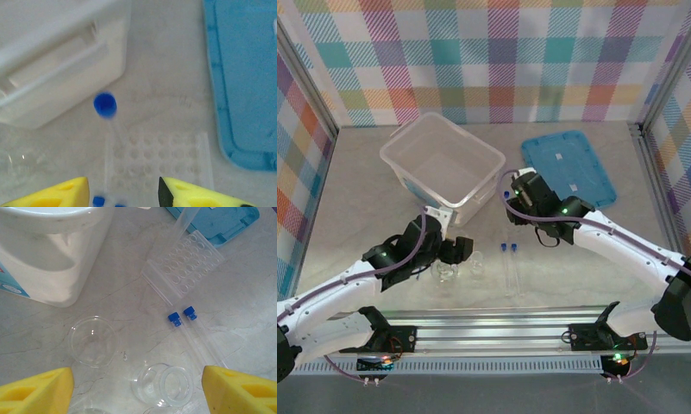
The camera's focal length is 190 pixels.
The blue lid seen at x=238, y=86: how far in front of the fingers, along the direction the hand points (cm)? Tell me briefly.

That'd be 21.1 cm.

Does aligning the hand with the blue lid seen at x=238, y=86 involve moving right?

Yes.

